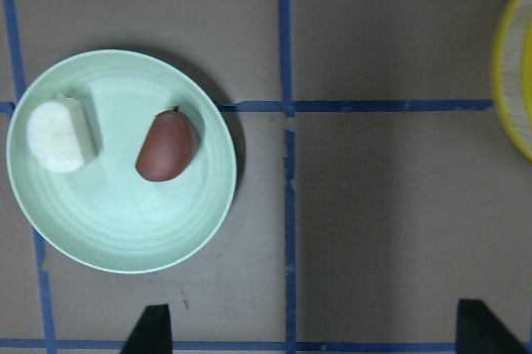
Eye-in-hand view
Q: Seen by the camera, which item is not farther left, the reddish-brown bun at pixel 167,147 or the white bun at pixel 62,134?
A: the reddish-brown bun
Q: Between the white bun at pixel 62,134 and the reddish-brown bun at pixel 167,147, which would max() with key set to pixel x return, the white bun at pixel 62,134 or the reddish-brown bun at pixel 167,147?
A: the reddish-brown bun
